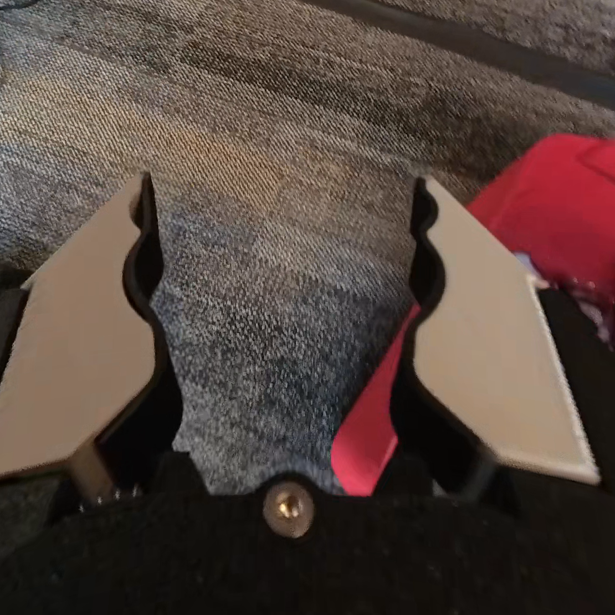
**is the camera less than 4 centimeters away from point (458, 242)
Options: No | Yes**
No

**Give me the range from the camera to point (154, 71).
Options: 74.0 centimeters | 106.2 centimeters**
74.0 centimeters

**I'm trying to tell which is farther from the camera, point (536, 440) or point (567, 103).
Options: point (536, 440) | point (567, 103)**
point (567, 103)

**Estimate depth: point (148, 188).
Options: 12.2 centimeters | 7.9 centimeters | 29.2 centimeters | 18.9 centimeters**
12.2 centimeters

